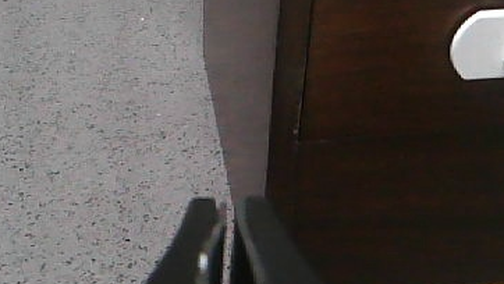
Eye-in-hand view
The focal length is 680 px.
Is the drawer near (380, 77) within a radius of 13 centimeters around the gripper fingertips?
nope
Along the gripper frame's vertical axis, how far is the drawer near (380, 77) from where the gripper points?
3.1 centimeters down
